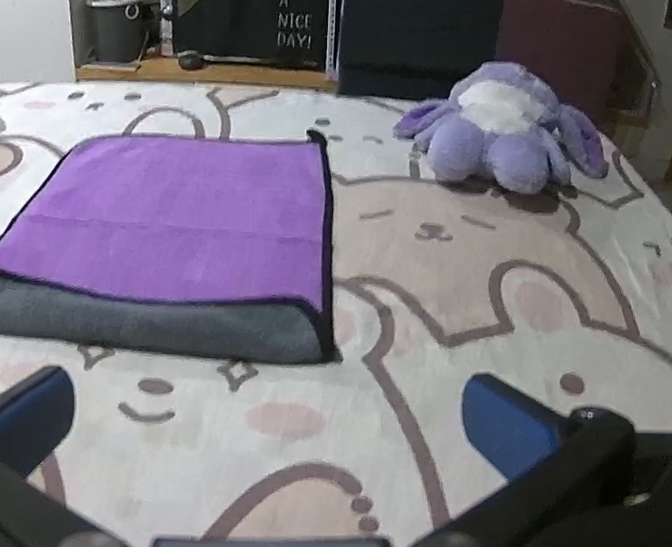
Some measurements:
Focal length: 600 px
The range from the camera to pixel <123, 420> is 357 millimetres.
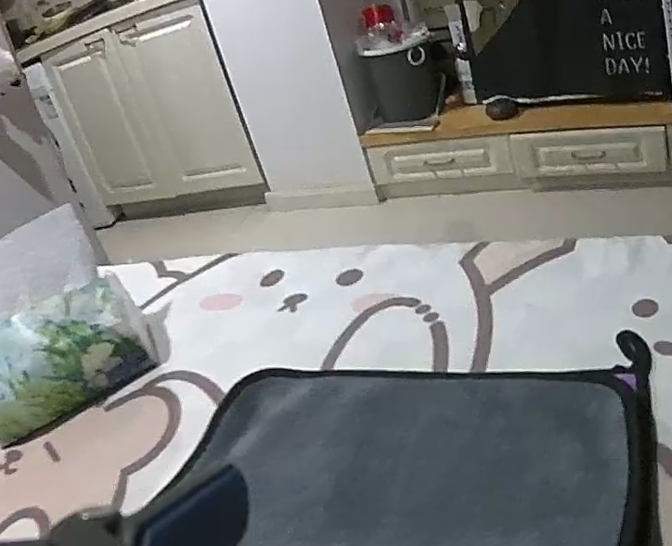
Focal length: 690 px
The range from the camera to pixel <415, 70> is 2170 millimetres.
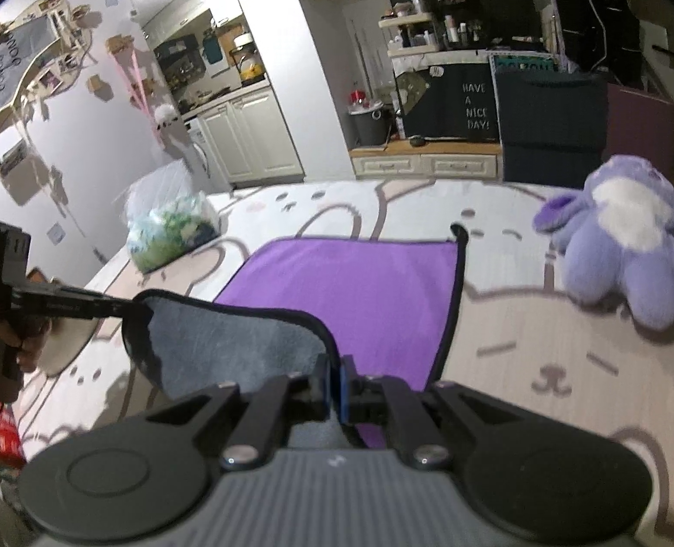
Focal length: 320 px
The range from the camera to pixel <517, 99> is 760 millimetres.
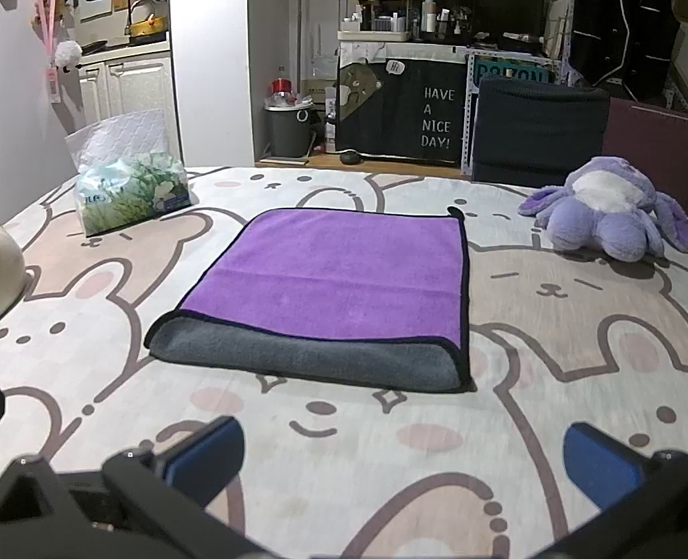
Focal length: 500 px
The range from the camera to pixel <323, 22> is 2460 millimetres.
